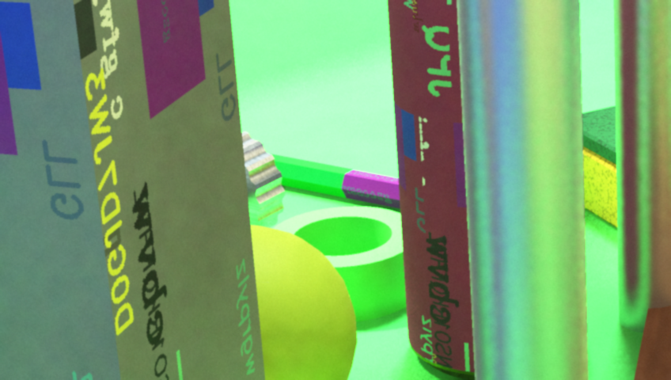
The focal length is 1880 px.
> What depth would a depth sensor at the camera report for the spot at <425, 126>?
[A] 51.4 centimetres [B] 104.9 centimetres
A
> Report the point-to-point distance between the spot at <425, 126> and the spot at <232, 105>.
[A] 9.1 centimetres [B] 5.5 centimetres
A
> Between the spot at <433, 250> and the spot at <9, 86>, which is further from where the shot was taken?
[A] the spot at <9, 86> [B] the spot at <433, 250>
B
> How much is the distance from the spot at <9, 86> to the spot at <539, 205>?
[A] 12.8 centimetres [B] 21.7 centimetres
A
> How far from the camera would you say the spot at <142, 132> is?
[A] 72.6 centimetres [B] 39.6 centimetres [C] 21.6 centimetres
B
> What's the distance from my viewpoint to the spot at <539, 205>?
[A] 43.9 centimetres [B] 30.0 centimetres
B
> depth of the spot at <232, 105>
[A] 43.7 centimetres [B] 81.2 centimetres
A
